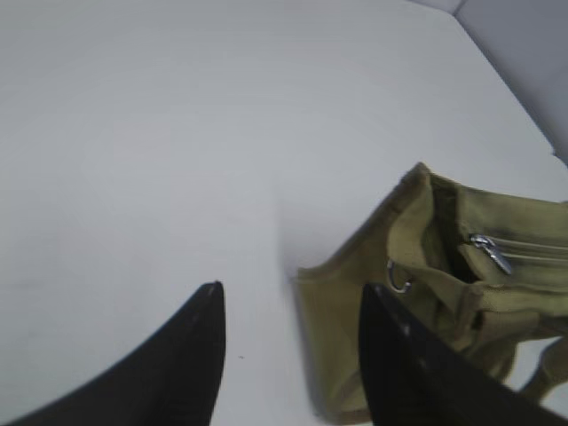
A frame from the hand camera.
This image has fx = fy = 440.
Q1. Left of the end effector or right of it, where's the bag near (470,287)?
A1. That's right.

Q2. How far forward along the approach axis does the bag near (470,287) sit relative to the gripper's fingertips?
A2. Approximately 11.3 centimetres.

